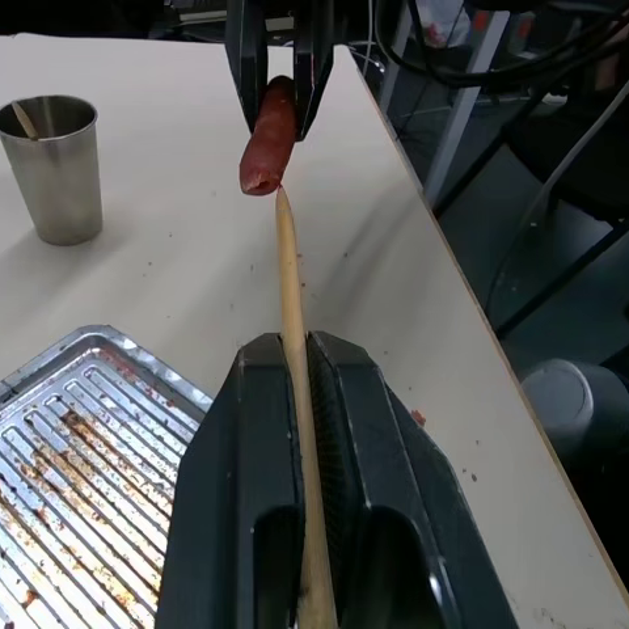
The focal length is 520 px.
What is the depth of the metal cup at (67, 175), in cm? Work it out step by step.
Actual size: about 9.7 cm
Edges: (35, 97), (93, 236)
Size in the image = sqrt((93 - 35)^2 + (236 - 97)^2) = 151 px
Depth = focal length * actual size / size in the image = 520 * 9.7 / 151 = 33.4 cm
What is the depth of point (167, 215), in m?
0.40
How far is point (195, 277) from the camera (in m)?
0.35
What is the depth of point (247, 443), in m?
0.06
